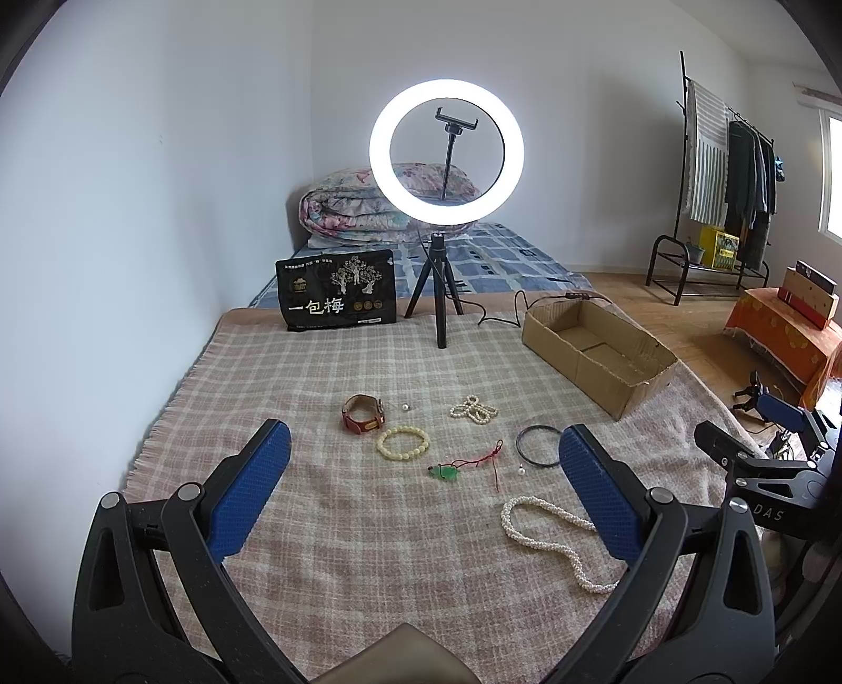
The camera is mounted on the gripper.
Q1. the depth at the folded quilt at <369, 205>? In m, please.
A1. About 1.20 metres

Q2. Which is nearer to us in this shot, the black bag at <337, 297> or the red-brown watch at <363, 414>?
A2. The red-brown watch

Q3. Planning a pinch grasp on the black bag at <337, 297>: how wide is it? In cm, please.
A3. About 14 centimetres

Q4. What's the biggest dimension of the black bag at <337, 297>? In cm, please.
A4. About 24 centimetres

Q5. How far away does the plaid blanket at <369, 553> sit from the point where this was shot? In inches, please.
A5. About 10 inches

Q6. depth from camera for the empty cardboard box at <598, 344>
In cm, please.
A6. About 56 centimetres

